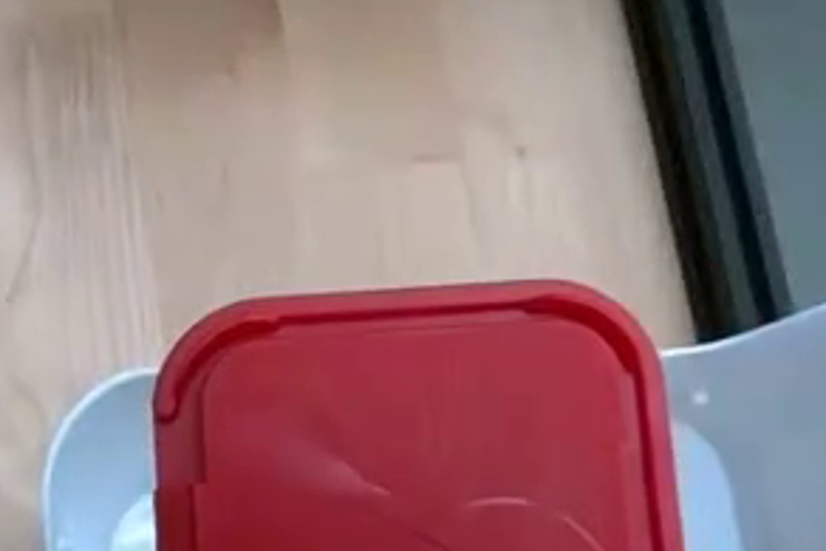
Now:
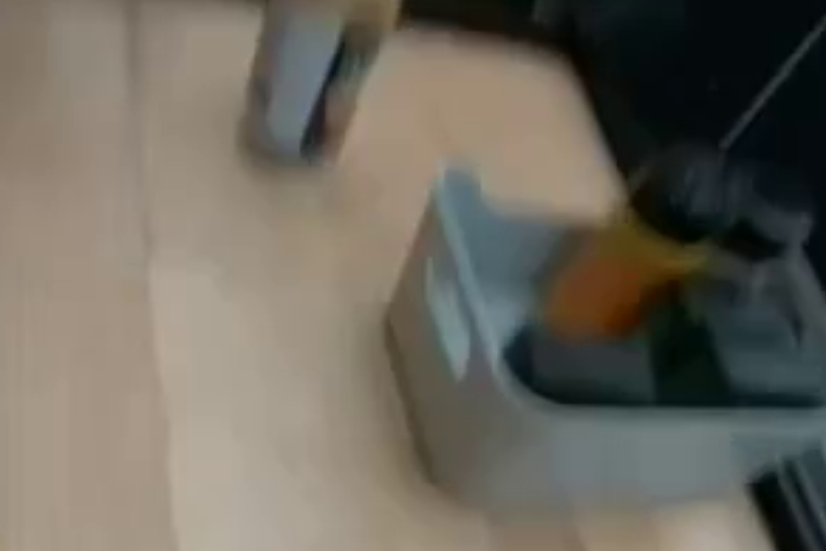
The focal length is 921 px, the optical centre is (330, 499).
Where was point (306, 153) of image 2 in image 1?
out of view
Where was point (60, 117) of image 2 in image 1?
out of view
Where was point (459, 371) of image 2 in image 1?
out of view
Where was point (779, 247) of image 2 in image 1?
out of view
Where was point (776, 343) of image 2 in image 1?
out of view
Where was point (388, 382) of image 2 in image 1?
out of view
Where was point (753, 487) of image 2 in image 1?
out of view
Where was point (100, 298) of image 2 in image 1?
out of view
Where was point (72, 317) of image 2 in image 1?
out of view
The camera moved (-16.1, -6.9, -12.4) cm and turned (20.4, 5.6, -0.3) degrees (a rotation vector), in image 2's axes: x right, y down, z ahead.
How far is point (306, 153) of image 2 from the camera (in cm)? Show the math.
Match in image 1: out of view, so can't triangulate
Depth by eye ≈ 47.2 cm
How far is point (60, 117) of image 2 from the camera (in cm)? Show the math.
Match in image 1: out of view, so can't triangulate
Depth by eye ≈ 45.7 cm
